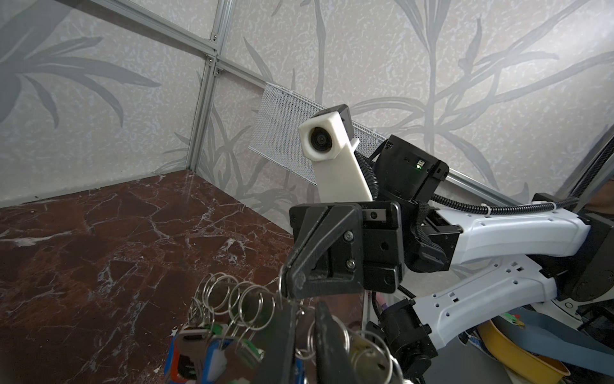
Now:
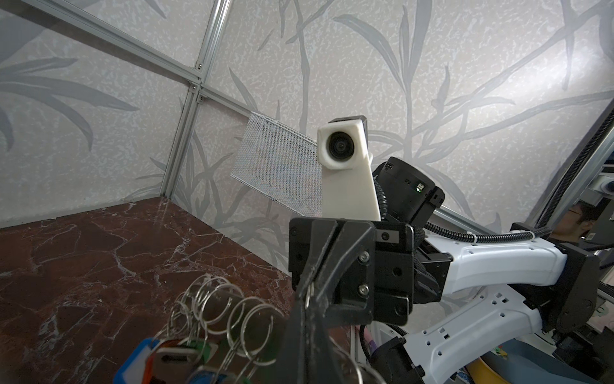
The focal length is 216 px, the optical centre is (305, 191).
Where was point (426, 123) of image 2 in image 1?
[451, 86]
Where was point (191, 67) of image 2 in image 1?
[206, 39]
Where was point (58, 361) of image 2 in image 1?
[114, 302]
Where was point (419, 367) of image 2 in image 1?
[426, 325]
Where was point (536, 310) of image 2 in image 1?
[552, 279]
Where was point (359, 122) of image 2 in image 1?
moved
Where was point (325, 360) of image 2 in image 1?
on the gripper
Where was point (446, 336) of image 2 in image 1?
[455, 299]
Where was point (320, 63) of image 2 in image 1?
[337, 26]
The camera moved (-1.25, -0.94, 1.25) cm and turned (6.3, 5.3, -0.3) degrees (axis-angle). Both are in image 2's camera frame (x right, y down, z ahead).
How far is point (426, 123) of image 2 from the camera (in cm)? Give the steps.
Same point in image 1: (451, 86)
Lens distortion: small, but non-square pixels can throw off triangulation
Depth ≈ 58.7 cm
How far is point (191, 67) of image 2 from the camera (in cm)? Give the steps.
Same point in image 1: (206, 39)
Lens distortion: small, but non-square pixels can throw off triangulation
Depth ≈ 65.9 cm
